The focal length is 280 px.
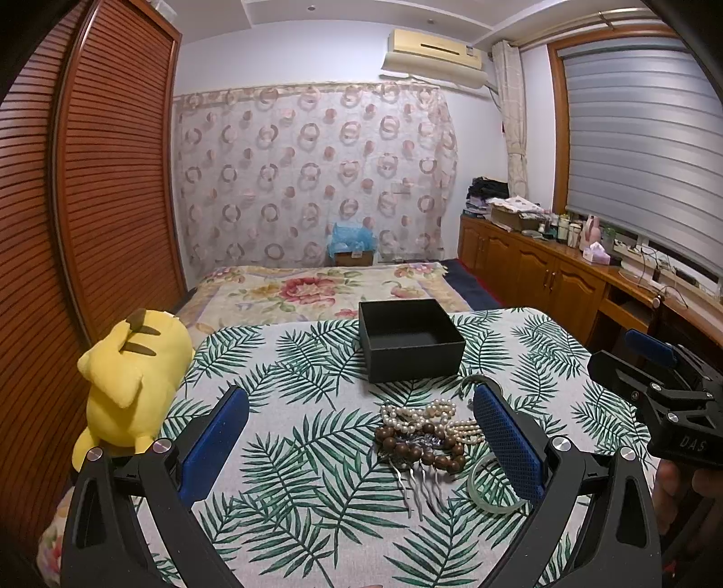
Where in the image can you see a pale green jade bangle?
[490, 486]

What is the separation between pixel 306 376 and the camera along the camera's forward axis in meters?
0.36

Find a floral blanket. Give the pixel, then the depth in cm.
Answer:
(316, 285), 135.0 cm

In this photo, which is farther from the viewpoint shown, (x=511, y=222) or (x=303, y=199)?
(x=303, y=199)

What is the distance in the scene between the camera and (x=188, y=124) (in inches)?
59.68

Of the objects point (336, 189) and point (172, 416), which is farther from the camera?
point (336, 189)

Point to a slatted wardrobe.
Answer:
[91,204]

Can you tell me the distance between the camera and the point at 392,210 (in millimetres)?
2164

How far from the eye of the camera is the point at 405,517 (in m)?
0.19

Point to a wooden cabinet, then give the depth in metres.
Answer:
(542,272), 1.401 metres

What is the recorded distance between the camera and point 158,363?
512 mm

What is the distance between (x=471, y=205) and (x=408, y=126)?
0.85m

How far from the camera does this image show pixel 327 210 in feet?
6.87

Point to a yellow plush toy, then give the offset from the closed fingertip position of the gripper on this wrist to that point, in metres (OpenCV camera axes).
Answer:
[131,380], offset (-0.459, 0.110, 0.272)

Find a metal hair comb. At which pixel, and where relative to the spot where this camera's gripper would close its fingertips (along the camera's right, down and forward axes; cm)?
[414, 489], offset (5.0, 13.5, 8.8)

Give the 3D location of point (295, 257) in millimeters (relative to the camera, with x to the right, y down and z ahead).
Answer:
(-533, -414, 2191)

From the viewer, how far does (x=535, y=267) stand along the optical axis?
4.802 ft

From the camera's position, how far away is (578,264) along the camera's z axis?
3.693ft

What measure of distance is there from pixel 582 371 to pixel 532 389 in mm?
130

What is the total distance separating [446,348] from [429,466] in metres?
0.15

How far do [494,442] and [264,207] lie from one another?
7.241 ft

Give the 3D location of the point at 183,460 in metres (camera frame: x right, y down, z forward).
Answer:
(-0.052, 0.044, 0.060)

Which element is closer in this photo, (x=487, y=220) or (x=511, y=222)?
(x=511, y=222)
